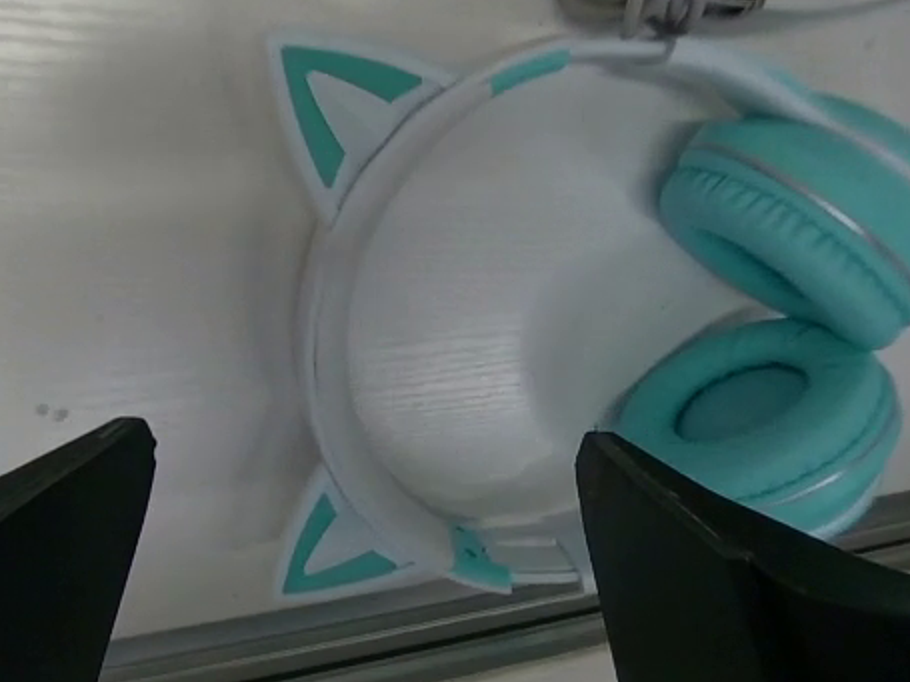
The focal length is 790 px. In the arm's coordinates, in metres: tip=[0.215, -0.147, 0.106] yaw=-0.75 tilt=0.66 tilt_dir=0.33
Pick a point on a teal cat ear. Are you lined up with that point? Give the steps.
Teal cat ear: at (345, 95)
Spot straight below the gripper: (263, 315)
Gap right in the picture ≈ 0.019 m
Gap up in the picture ≈ 0.063 m
Picture right, in the arm's axes = (cos(yaw), sin(yaw)) = (cos(-0.75), sin(-0.75)) = (0.732, -0.682)
Picture up, in the arm's axes = (-sin(yaw), cos(yaw)) = (0.682, 0.732)
Move = gap right × picture right + gap up × picture up = 0.019 × (0.732, -0.682) + 0.063 × (0.682, 0.732) = (0.057, 0.033) m
New position = tip + move = (0.215, -0.147) + (0.057, 0.033) = (0.272, -0.114) m
Distance to move = √(0.057² + 0.033²) = 0.066 m
Lined up (within 0.02 m)? 0.066 ≥ 0.02, so no
